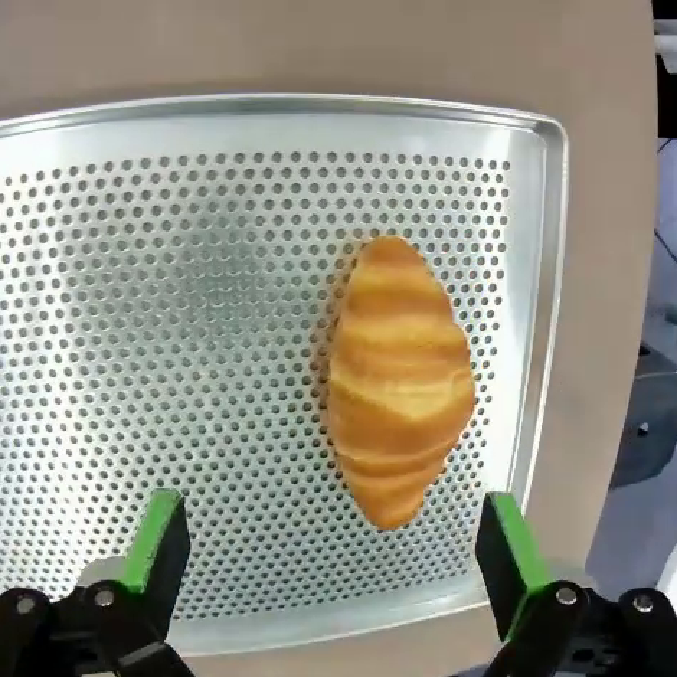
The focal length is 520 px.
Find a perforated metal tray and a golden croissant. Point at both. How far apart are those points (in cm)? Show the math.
Perforated metal tray: pixel (108, 281), depth ≈ 21.8 cm
Golden croissant: pixel (399, 370), depth ≈ 21.2 cm
Gap in the image plane ≈ 13.4 cm
Depth gap = 21.8 − 21.2 = 0.6 cm
Straight-line distance = √(gap in the image plane² + depth gap²) = √(13.4² + 0.6²) = 13.4 cm
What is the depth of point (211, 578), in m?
0.28
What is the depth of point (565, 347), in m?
0.28
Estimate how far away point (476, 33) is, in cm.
21.6
